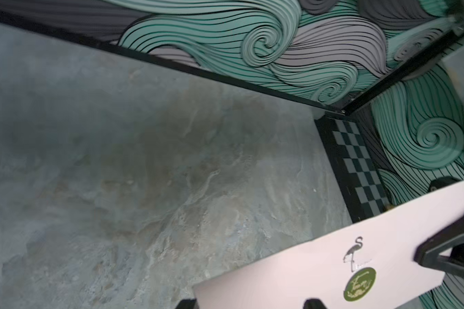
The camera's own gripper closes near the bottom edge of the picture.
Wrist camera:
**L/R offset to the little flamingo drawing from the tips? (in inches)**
Looks like 2.9 in right.

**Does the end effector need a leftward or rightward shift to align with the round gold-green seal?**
Right, judging by the image.

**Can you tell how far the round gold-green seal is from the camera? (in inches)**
7.0 in or so.

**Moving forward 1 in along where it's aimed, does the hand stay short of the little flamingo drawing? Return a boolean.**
True

